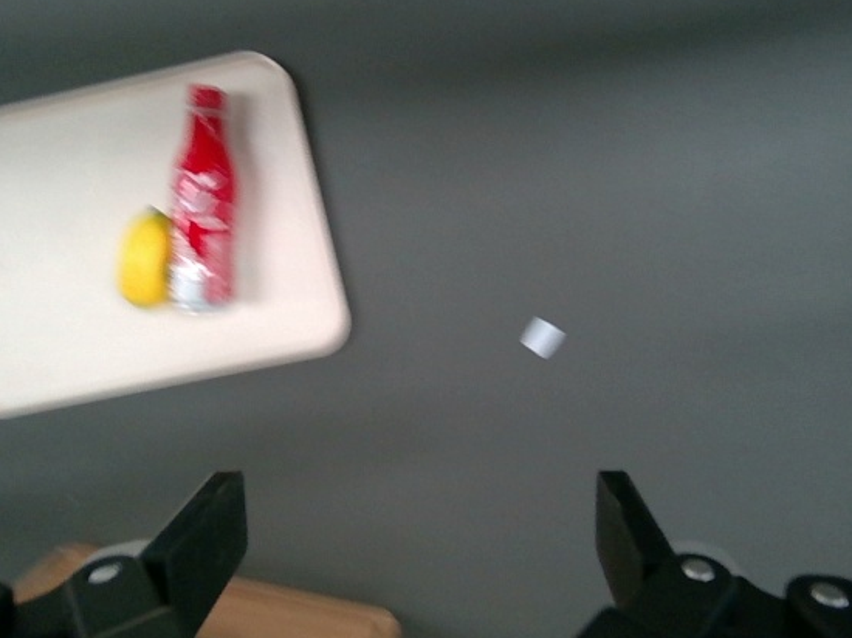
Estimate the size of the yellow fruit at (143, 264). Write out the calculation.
Physical size ≈ 8.0 cm
Edge pixels: (141, 306), (147, 211)
Size in the image = √((147 − 141)² + (306 − 211)²) = 95 px
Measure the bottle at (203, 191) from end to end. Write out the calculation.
Physical size ≈ 19.3 cm
Edge pixels: (201, 312), (205, 86)
Size in the image = √((205 − 201)² + (312 − 86)²) = 226 px
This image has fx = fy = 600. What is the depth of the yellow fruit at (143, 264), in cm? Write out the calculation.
Distance from the camera = focal length × physical size ÷ size in the image = 600 × 8.0 ÷ 95 = 50.5 cm
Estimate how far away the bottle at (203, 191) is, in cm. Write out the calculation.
Distance from the camera = focal length × physical size ÷ size in the image = 600 × 19.3 ÷ 226 = 51.2 cm
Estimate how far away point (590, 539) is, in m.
0.573
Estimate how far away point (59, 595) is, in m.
0.097
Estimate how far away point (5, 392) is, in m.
0.563
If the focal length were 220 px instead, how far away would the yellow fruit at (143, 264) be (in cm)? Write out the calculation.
Distance from the camera = focal length × physical size ÷ size in the image = 220 × 8.0 ÷ 95 = 18.5 cm
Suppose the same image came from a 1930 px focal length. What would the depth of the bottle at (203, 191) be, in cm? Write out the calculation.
Distance from the camera = focal length × physical size ÷ size in the image = 1930 × 19.3 ÷ 226 = 164.8 cm
